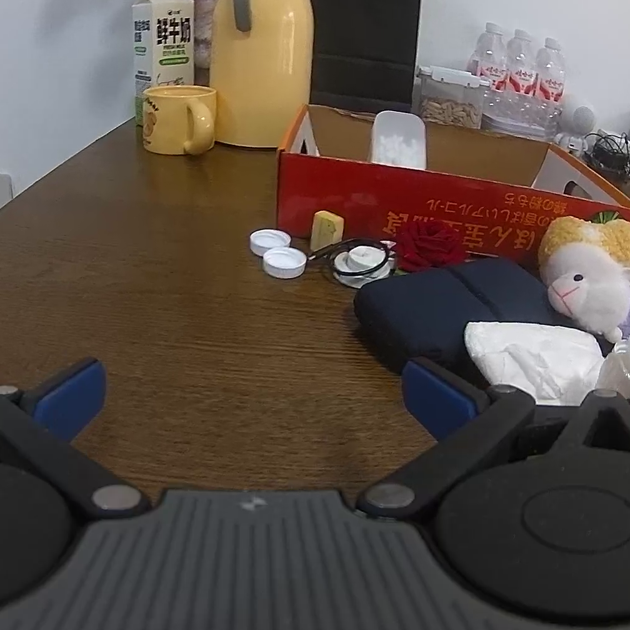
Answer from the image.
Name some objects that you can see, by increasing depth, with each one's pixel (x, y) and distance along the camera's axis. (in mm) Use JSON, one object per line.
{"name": "white cloth", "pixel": [555, 365], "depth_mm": 208}
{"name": "dark blue cushion", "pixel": [426, 314], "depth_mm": 247}
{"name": "red rose", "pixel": [419, 245], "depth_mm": 318}
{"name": "yellow mug", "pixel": [179, 120], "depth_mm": 551}
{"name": "plastic water bottle", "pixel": [550, 62], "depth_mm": 695}
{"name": "plastic water bottle", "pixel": [522, 79], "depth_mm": 704}
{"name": "plastic water bottle", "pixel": [489, 60], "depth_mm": 716}

